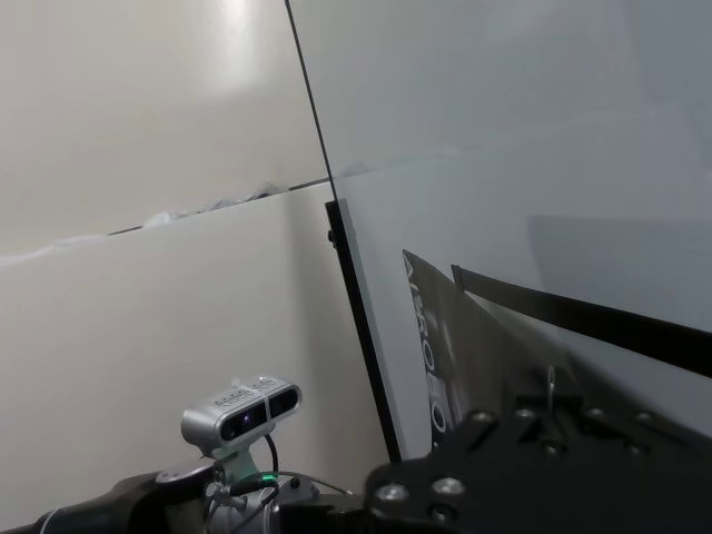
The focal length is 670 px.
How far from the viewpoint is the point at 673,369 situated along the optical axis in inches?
9.48

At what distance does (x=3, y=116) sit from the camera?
121.4 cm

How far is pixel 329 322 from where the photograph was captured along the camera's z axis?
115.3 centimetres

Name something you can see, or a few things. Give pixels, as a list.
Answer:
- sheet [436,356]

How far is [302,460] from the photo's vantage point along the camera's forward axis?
46.27 inches

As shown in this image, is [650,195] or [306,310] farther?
[306,310]

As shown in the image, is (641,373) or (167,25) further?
(167,25)

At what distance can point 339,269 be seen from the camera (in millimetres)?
1144

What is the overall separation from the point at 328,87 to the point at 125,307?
22.66 inches

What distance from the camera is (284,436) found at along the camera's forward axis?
1.170 metres

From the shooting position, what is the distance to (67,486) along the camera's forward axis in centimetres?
116.0

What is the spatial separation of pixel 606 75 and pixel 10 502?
4.059 feet

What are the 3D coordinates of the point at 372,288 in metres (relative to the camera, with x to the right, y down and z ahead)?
(0.009, 0.017, 0.906)

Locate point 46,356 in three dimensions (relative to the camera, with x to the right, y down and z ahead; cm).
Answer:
(-53.6, 13.5, 113.9)

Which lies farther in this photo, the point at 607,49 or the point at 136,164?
the point at 136,164

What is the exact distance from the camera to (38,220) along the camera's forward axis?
1229mm

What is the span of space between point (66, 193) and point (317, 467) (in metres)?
0.669

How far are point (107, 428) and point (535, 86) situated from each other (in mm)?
1063
